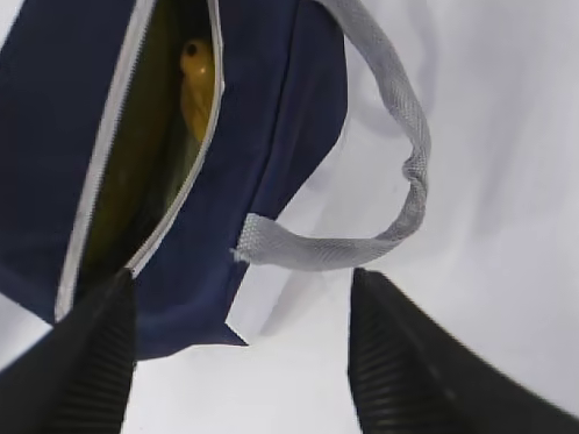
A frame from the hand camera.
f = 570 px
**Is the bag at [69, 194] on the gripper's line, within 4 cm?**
no

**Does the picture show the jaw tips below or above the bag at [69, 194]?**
In the picture, the jaw tips are below the bag at [69, 194].

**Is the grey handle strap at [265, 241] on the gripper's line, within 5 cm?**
yes

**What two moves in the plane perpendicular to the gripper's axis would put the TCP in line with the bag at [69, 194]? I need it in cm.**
You'd move 6.6 cm left and 2.3 cm down.

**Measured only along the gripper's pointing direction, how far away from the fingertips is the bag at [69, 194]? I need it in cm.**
Roughly 11.1 cm ahead of the tips.

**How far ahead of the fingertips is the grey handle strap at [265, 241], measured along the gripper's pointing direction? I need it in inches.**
Approx. 3.7 in.

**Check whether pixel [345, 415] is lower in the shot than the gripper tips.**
Yes.

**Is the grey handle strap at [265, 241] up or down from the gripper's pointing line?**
It's down.

